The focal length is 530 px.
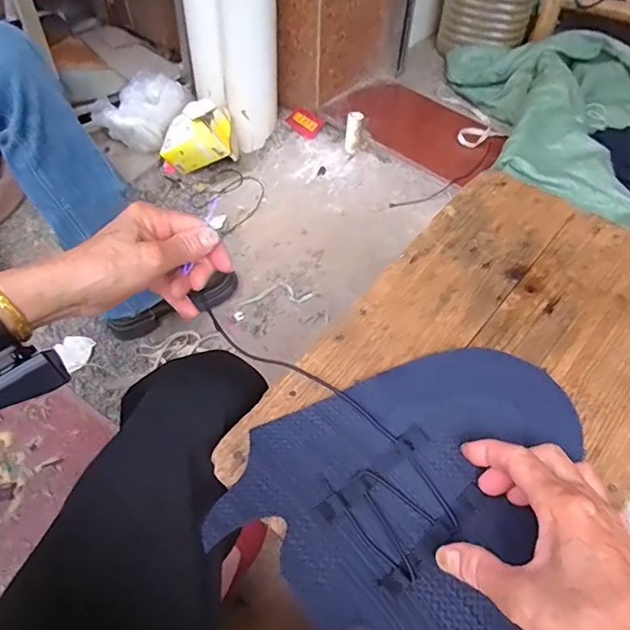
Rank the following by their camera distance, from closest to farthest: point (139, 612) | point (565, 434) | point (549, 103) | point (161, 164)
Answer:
point (565, 434) < point (139, 612) < point (549, 103) < point (161, 164)

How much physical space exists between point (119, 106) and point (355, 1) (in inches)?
20.89

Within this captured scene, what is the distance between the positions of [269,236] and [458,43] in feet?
2.253

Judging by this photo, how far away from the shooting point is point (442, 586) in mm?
311

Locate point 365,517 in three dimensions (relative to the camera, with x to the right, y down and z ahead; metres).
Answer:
(0.033, 0.133, 0.338)

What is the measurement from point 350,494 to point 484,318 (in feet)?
0.579

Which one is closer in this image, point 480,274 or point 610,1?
point 480,274

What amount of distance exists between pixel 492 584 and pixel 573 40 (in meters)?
1.256

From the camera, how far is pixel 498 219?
18.53 inches

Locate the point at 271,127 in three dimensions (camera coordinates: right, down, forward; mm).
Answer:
(-94, -404, 1168)

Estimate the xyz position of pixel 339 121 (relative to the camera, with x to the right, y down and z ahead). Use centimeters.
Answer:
(5.5, -41.6, 116.3)

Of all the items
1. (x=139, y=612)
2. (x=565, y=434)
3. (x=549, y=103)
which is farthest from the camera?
(x=549, y=103)

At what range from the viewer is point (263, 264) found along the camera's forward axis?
1019mm

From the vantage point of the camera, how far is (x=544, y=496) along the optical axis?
286 mm

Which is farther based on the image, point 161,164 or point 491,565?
point 161,164

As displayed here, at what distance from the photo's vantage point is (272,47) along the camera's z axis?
41.69 inches

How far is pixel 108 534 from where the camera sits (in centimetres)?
43.3

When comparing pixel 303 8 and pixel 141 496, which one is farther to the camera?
pixel 303 8

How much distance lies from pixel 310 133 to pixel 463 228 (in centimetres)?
78.7

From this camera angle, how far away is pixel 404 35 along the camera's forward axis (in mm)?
1245

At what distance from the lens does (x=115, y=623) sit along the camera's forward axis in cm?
42.8

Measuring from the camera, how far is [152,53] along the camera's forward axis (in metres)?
1.372

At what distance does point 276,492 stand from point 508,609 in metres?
0.157
